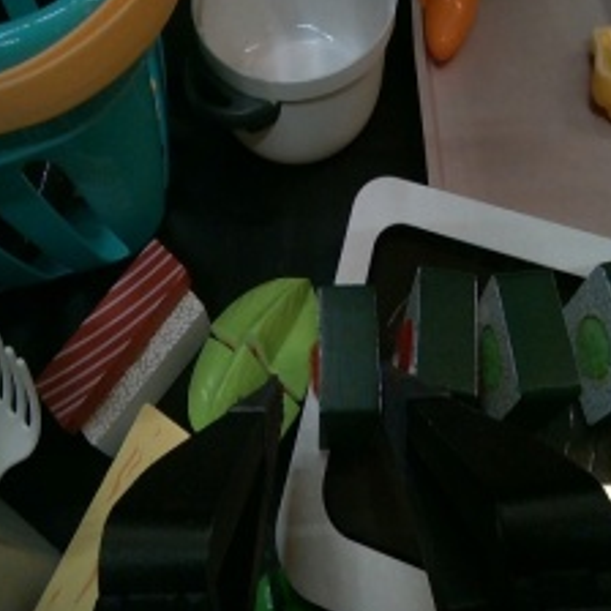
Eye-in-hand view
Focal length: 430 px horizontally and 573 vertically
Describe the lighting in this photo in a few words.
dim and dark
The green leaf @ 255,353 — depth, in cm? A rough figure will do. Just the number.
19
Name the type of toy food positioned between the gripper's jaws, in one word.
sushi
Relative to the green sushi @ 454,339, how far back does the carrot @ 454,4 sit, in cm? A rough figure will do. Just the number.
13
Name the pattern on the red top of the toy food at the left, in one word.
stripes
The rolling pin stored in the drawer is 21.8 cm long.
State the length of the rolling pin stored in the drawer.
21.8 cm
